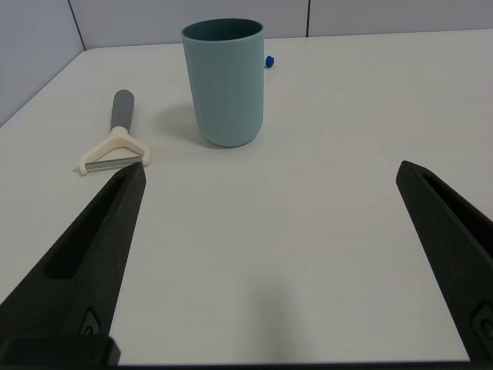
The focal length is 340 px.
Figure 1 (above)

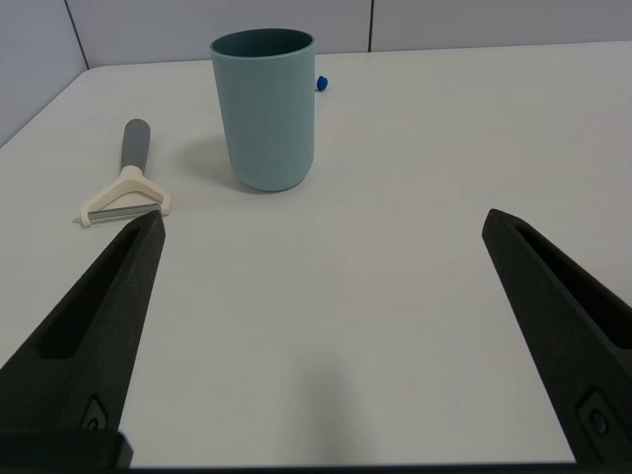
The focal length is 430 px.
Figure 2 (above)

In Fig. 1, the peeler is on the left.
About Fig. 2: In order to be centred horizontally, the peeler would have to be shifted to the right.
